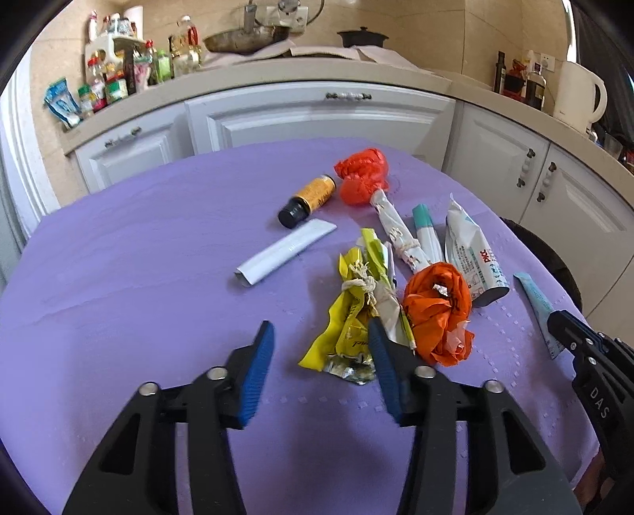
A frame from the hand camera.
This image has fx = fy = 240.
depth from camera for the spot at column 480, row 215 Roughly 22.8 cm.
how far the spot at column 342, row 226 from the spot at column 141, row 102 Roughly 60.3 cm.
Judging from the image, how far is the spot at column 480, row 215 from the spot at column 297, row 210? Roughly 20.4 cm.
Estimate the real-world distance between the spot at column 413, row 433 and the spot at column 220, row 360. Roughly 11.0 cm.
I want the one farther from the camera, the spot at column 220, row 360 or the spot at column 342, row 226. The spot at column 342, row 226.
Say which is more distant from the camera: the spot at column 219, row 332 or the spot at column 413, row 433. The spot at column 219, row 332.
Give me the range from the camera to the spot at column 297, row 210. Roughly 20.3 cm.
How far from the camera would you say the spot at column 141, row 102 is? Roughly 36.6 cm.
